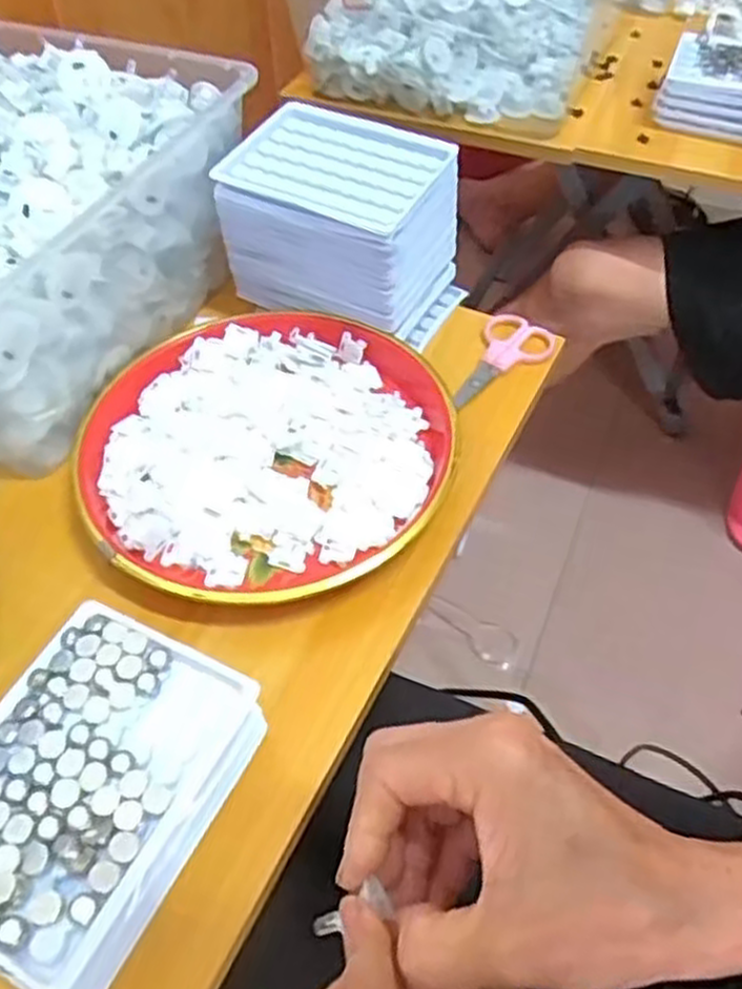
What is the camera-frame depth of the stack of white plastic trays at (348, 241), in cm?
55.9
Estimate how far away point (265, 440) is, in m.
0.481
